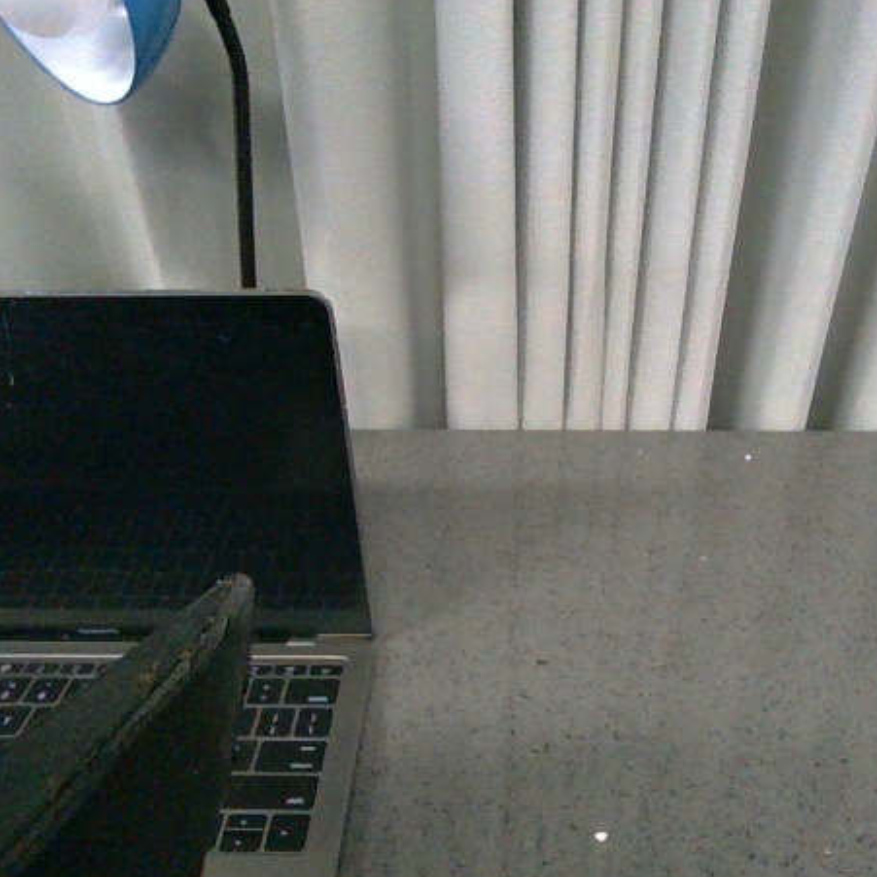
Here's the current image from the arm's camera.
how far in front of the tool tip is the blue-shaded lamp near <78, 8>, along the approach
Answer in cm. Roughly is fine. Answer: 32
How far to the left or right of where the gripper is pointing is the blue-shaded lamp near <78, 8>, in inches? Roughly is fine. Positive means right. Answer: -8
